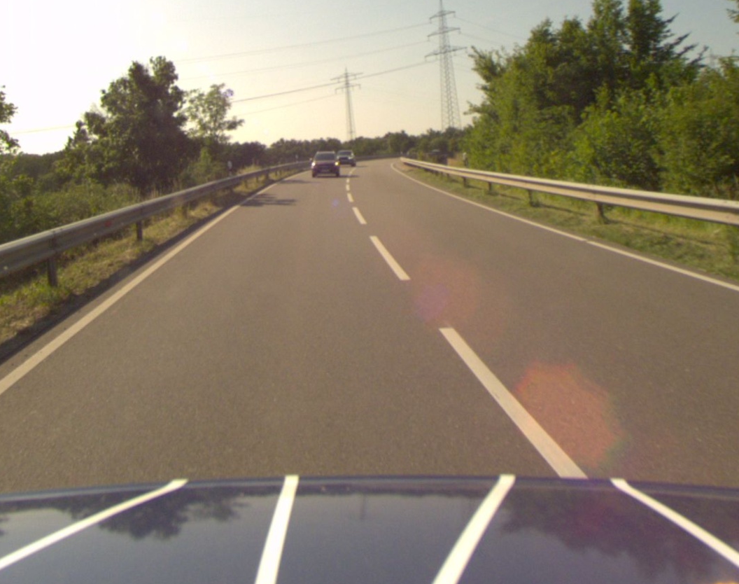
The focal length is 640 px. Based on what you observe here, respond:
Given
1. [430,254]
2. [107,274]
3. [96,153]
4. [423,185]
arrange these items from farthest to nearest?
[423,185] > [96,153] > [430,254] > [107,274]

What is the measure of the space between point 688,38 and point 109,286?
2088 cm

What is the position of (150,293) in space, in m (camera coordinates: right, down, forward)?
(-2.71, 0.02, 7.69)

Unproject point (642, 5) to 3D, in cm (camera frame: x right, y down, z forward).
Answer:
(914, -966, 2132)

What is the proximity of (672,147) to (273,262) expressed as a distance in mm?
9571

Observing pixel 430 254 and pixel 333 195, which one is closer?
pixel 430 254

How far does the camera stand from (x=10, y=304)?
24.9 ft

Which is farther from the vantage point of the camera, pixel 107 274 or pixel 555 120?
pixel 555 120

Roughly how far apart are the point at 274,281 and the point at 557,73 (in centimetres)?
1660

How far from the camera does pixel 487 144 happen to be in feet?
104

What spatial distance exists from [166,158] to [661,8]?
17.8m

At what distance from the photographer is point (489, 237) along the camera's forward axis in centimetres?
1235

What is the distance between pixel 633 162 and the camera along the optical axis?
15593 millimetres

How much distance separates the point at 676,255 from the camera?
9.52 metres

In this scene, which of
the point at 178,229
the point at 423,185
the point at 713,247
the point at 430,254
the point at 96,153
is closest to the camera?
the point at 430,254

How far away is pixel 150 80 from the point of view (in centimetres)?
2129

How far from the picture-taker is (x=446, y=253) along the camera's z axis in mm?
10438

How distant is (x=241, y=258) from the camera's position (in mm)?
10072

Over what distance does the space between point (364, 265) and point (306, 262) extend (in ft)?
2.89

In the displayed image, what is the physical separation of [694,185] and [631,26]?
10.4m

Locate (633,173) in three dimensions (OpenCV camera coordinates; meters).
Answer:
(6.36, -2.99, 16.25)

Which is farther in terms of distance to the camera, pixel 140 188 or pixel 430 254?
pixel 140 188

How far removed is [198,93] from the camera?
35.1 m
